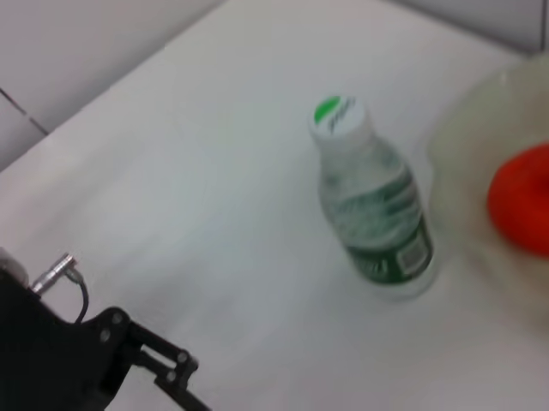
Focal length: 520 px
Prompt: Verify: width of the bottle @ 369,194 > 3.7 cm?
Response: Yes

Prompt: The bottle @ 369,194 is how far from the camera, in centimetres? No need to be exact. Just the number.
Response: 29

